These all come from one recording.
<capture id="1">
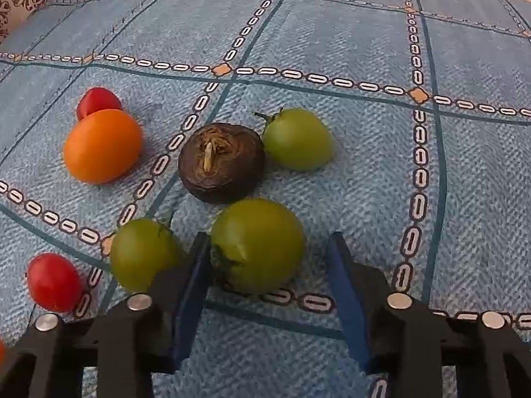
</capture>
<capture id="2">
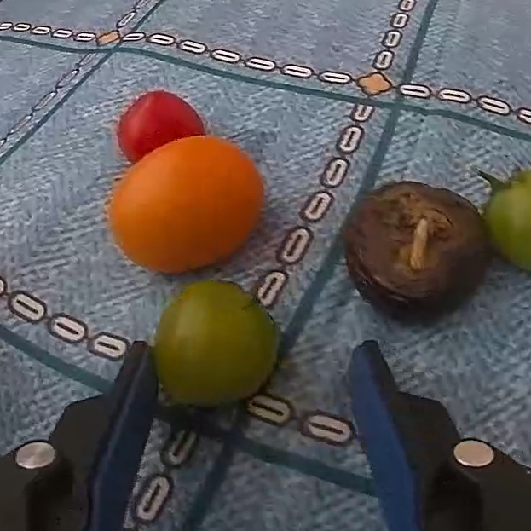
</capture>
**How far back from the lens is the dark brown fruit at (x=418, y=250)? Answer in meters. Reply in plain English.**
That's 0.119 m.

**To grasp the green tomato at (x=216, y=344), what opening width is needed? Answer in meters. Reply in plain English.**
0.029 m or so.

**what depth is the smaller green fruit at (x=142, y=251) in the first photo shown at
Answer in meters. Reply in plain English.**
It's about 0.107 m away.

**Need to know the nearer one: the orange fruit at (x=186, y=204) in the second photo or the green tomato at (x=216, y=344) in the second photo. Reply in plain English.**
The green tomato is nearer the lens.

